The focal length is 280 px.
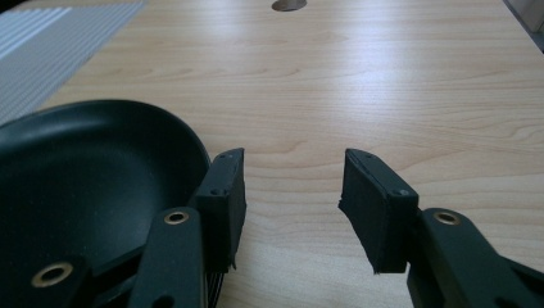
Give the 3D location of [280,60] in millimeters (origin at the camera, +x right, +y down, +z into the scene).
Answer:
(9, -97, 291)

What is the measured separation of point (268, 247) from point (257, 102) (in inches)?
5.29

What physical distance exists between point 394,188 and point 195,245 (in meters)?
0.052

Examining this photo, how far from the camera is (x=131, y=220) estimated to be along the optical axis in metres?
0.176

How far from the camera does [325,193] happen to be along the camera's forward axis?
18.1 centimetres

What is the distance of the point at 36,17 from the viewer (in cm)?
48.4

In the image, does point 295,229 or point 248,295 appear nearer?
point 248,295

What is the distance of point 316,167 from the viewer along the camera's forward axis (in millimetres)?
196

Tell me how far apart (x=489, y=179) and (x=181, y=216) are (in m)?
0.187

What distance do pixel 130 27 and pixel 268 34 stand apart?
0.716 ft

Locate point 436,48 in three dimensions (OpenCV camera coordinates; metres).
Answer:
(0.160, -0.102, 0.269)

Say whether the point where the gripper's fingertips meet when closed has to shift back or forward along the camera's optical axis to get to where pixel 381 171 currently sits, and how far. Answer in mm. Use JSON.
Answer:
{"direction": "back", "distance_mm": 29}

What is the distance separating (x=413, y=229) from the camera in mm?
71

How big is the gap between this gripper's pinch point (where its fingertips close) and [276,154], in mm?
96

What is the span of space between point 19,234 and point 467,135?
30.4cm

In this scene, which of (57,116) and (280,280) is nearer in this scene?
(280,280)

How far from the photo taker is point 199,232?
6.5 centimetres

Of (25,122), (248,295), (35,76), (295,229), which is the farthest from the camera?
(35,76)

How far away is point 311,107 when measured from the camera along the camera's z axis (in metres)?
0.237

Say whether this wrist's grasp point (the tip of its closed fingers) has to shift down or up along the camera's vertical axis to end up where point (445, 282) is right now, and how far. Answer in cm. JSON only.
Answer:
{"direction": "down", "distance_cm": 1.8}

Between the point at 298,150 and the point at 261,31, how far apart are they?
0.200m

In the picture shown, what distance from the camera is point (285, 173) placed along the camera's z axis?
0.196 m

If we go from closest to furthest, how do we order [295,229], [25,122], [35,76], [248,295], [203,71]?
[248,295] < [295,229] < [25,122] < [203,71] < [35,76]

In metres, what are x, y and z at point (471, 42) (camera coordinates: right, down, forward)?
(0.192, -0.106, 0.266)

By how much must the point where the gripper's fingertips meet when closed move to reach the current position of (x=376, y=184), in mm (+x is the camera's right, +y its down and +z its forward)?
(20, 2, -35)

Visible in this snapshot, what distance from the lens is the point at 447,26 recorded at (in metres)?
0.291

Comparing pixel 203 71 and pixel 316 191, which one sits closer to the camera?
pixel 316 191
